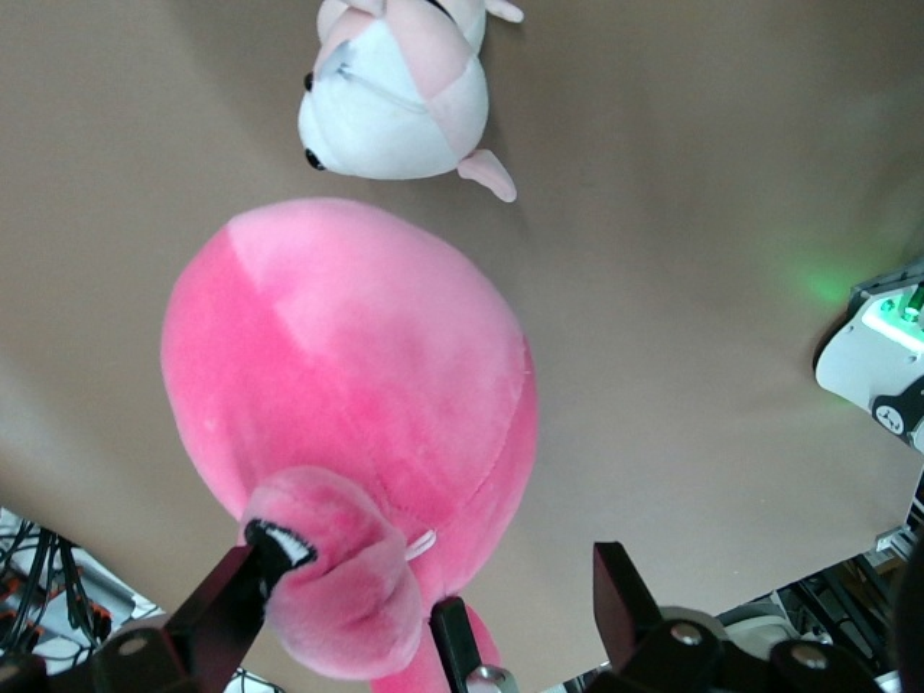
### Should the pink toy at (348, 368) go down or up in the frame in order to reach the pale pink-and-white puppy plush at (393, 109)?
up

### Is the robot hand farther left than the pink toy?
No

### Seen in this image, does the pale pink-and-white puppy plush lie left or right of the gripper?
left

